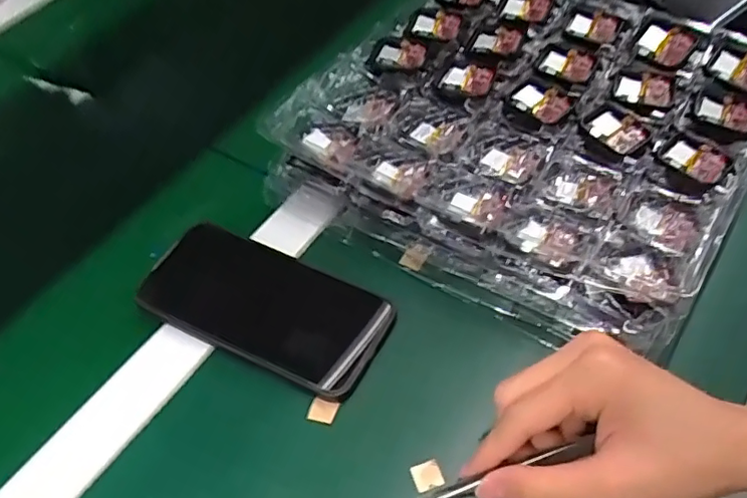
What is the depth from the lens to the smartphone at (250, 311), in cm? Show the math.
Opposite edges: (161, 260), (372, 359)
Actual size across the view ≈ 15.0 cm
Size in pixels = sqrt((372 - 161)^2 + (359 - 260)^2) = 233 px
Focal length ≈ 610 px
Depth = focal length * actual size / size in pixels = 610 * 15.0 / 233 = 39.3 cm
